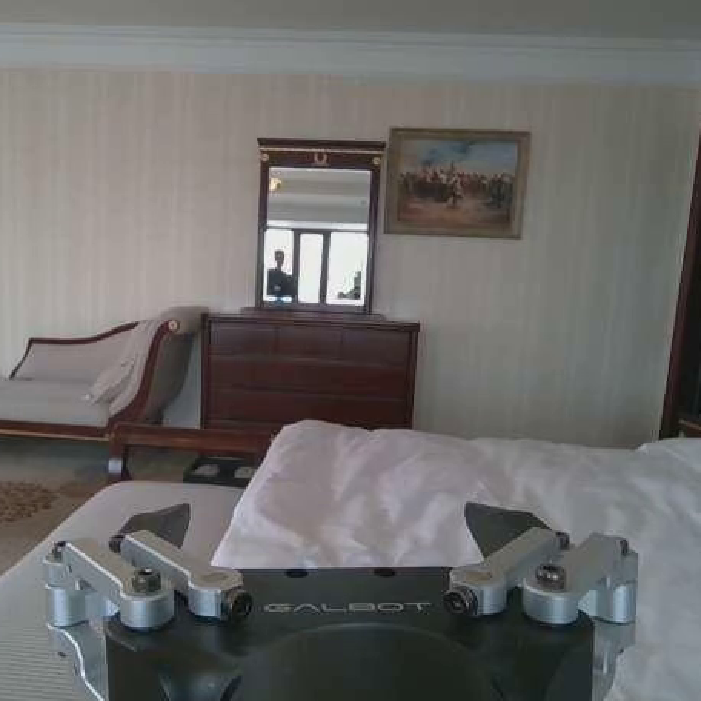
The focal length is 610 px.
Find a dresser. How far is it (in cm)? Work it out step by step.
Position in the image: (279, 368)
Edge pixels: (202, 368), (415, 373)
Apparent size = √((415 - 202)² + (373 - 368)²) = 213 px
Real size ≈ 112.7 cm
Distance from the camera = focal length · real size / apparent size = 610 · 112.7 / 213 = 322.8 cm
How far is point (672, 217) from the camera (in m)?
3.487
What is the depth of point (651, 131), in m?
3.430
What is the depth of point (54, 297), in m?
3.708
